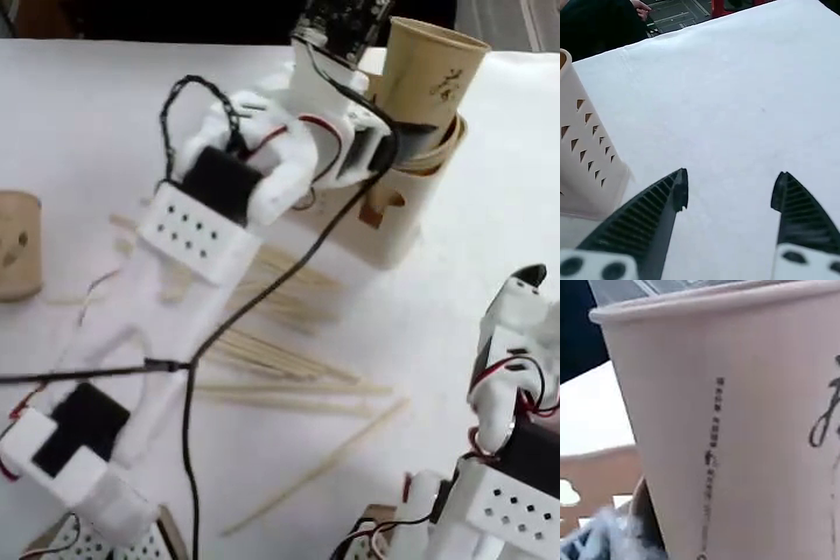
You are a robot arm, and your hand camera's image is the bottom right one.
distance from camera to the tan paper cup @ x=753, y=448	137 mm
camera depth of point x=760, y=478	142 mm
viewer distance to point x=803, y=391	132 mm
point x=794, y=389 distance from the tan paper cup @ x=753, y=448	16 mm
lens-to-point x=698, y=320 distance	122 mm
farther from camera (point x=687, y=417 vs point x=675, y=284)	Point x=675, y=284
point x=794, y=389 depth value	131 mm
